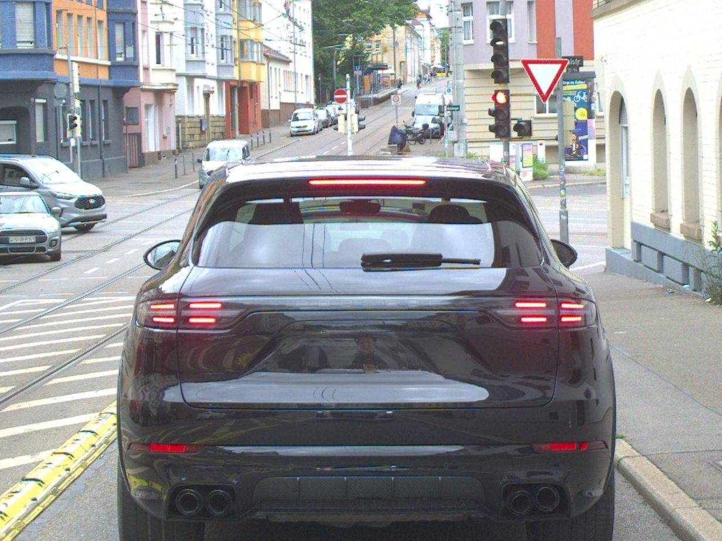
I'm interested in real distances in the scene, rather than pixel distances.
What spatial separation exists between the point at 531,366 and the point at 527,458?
0.33 meters

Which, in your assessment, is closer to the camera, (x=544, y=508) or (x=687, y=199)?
(x=544, y=508)

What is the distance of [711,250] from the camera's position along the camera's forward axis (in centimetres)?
2524

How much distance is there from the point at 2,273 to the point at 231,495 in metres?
30.1

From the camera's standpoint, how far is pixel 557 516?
738 centimetres

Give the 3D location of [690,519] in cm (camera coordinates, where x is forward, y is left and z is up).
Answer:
(897, -148, -111)

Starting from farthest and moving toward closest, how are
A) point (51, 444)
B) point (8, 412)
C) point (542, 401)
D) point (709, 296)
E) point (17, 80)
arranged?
point (17, 80) > point (709, 296) > point (8, 412) > point (51, 444) > point (542, 401)

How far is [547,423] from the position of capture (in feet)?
23.6

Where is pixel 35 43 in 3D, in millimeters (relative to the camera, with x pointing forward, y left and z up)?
(74768, 12135, 8420)

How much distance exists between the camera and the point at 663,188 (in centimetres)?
2988

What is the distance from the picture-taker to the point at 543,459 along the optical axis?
7.38 m

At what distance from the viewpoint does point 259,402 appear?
7.21 m

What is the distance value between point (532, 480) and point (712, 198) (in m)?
19.4

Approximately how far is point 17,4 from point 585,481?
69.3 m

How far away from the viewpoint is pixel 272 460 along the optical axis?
7.29m

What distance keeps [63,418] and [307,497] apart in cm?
677

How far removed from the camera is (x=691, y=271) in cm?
2713

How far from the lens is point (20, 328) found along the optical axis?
76.5 ft

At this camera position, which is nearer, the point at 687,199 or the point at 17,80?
the point at 687,199

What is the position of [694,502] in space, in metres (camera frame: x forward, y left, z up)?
(9.35, -1.56, -1.08)

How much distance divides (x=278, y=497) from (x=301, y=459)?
0.18 meters

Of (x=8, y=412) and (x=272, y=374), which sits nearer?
(x=272, y=374)

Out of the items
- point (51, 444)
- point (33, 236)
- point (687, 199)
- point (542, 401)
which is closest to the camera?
point (542, 401)
